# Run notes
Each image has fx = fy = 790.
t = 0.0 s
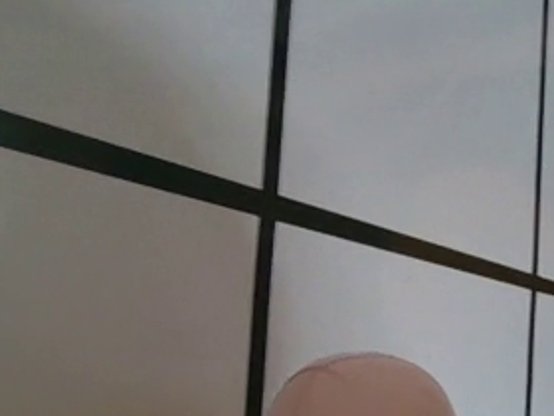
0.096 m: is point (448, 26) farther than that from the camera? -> Yep
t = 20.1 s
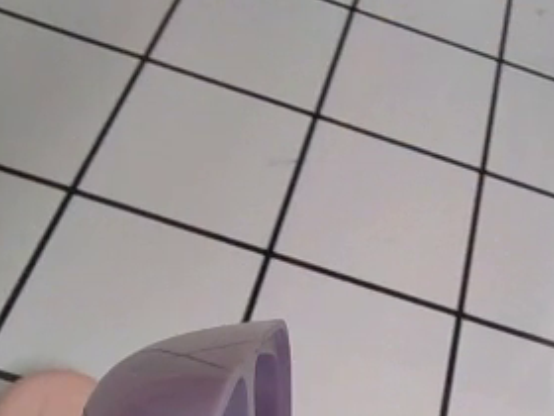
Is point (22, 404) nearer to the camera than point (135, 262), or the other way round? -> Point (22, 404)
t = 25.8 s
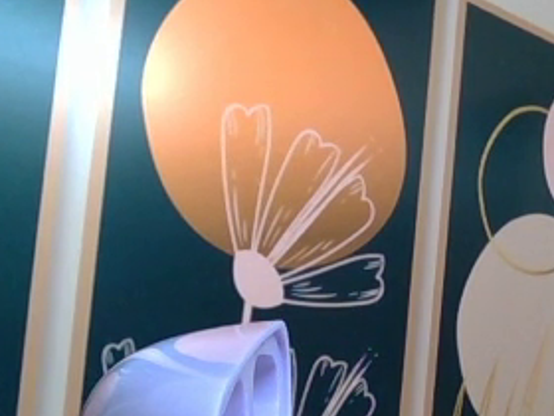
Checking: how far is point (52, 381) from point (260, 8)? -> 0.343 m
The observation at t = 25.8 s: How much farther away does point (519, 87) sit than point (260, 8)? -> 0.176 m
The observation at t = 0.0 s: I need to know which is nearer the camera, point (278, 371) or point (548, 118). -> Point (278, 371)
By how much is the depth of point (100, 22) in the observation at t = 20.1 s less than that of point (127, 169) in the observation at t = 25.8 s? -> 0.134 m
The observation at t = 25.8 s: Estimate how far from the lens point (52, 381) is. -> 0.553 m
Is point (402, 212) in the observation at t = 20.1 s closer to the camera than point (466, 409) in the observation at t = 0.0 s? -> Nope
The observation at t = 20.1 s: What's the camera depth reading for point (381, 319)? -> 0.376 m
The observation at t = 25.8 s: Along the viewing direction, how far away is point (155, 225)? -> 0.607 m
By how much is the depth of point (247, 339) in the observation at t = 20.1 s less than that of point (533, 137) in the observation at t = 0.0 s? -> 0.115 m
